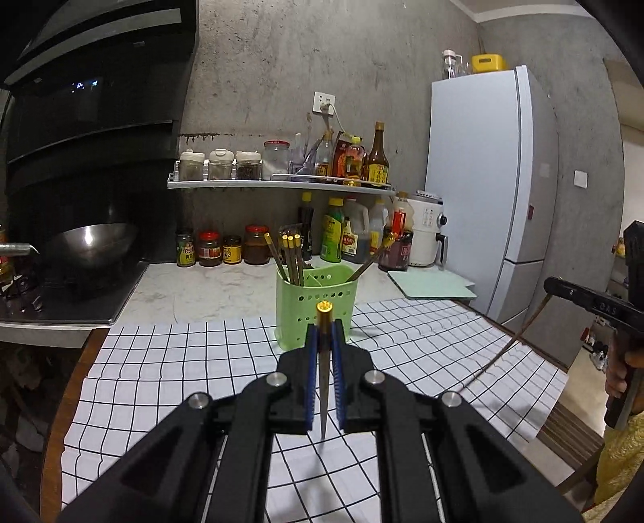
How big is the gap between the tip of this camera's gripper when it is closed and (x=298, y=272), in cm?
23.7

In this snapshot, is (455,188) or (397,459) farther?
(455,188)

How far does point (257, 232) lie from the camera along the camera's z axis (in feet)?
2.641

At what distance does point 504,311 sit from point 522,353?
1.492 ft

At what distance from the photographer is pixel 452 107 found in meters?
0.828

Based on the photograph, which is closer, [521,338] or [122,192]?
[521,338]

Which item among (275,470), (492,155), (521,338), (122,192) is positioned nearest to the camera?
(275,470)

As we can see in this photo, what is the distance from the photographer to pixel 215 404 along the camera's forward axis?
61mm

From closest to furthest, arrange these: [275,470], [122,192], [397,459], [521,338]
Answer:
[397,459]
[275,470]
[521,338]
[122,192]

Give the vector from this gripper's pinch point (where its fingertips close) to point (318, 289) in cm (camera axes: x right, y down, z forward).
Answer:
(-0.4, -0.6, 27.0)

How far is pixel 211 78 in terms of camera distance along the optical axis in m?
0.599

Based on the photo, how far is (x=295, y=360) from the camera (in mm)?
88

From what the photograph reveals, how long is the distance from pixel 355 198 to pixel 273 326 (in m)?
0.640

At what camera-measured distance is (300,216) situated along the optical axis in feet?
2.901

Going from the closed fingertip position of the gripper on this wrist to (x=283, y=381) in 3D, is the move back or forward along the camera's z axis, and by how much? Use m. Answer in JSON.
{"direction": "back", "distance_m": 0.057}

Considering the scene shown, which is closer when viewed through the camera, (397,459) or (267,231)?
(397,459)

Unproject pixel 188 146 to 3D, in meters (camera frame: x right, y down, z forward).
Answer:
(-0.448, -0.420, 0.672)

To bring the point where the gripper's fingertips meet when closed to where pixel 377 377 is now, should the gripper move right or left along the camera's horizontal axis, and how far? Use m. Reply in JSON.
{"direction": "right", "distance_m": 0.020}

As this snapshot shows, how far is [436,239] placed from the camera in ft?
3.063

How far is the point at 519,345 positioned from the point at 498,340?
0.208 feet

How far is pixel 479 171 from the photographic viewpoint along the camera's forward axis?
788 millimetres

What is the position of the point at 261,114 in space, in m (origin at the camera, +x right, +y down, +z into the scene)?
(-0.210, -0.550, 0.726)

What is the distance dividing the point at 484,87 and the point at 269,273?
3.780 ft

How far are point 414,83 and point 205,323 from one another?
50.65 inches

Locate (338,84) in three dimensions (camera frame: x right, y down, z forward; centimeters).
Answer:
(6.8, -73.5, 77.4)

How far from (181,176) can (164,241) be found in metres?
0.249

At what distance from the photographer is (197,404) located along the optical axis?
5.8cm
